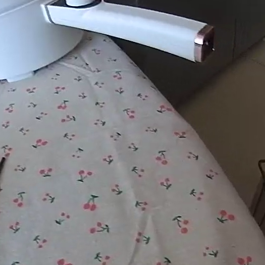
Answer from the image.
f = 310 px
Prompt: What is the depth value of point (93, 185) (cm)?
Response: 29.8 cm

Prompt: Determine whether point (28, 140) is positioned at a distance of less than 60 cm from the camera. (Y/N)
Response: Y

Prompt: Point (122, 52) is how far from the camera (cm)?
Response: 46.3 cm

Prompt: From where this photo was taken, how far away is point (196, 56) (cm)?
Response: 29.9 cm

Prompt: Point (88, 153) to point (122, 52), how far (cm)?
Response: 20.2 cm

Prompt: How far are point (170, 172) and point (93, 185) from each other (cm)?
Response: 7.6 cm

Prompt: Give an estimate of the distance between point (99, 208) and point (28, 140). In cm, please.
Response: 13.1 cm

